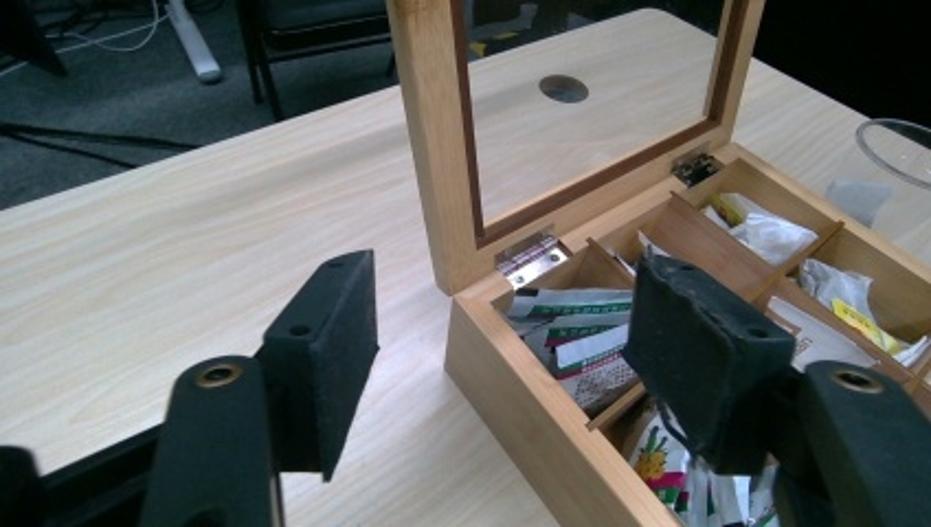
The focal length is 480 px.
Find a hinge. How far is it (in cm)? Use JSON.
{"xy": [528, 258], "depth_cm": 23.6}
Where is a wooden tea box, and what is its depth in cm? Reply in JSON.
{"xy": [569, 128], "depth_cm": 23.1}
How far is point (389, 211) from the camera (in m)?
0.349
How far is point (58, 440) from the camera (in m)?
0.234
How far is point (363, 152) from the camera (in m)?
0.388
